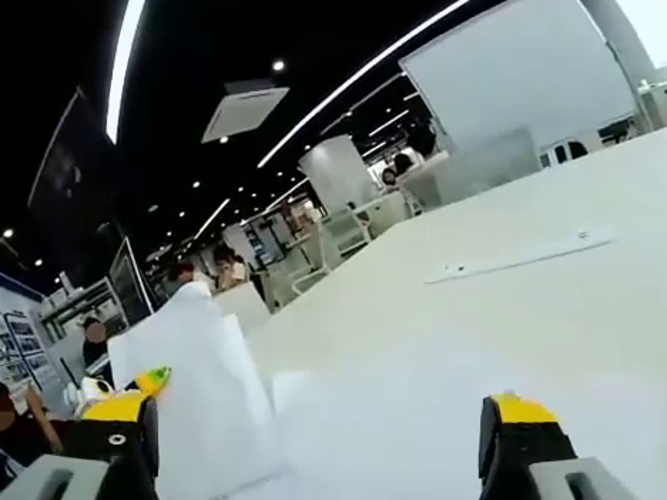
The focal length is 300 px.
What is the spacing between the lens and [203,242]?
5350 millimetres

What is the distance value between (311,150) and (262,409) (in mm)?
6029

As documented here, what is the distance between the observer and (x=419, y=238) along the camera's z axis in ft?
2.53

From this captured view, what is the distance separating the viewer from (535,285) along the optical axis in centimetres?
27.6

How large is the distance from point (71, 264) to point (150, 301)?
1.642ft

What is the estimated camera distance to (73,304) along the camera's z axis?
11.016ft

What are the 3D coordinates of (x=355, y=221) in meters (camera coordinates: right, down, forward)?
(0.265, -0.342, 3.580)

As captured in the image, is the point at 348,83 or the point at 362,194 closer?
the point at 348,83

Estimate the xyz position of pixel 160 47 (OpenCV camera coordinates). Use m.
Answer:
(-1.454, -1.789, 1.834)

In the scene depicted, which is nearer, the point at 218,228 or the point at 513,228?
the point at 513,228

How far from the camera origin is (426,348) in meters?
0.29

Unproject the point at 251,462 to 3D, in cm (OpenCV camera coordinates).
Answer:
(-6.8, 18.1, 20.2)

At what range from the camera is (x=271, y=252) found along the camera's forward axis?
214.31 inches

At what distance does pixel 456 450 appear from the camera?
14.9 centimetres

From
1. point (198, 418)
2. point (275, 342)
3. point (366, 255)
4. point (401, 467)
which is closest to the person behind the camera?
point (401, 467)

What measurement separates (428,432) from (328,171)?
592.8 cm

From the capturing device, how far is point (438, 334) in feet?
0.99

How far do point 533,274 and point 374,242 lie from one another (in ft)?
2.51

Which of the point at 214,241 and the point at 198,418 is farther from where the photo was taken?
the point at 214,241

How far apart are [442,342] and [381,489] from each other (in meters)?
0.17

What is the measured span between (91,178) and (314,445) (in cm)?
87.9

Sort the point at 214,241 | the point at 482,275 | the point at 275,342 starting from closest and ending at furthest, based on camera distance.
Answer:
the point at 482,275 → the point at 275,342 → the point at 214,241

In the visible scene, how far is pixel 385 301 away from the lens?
48.3 centimetres
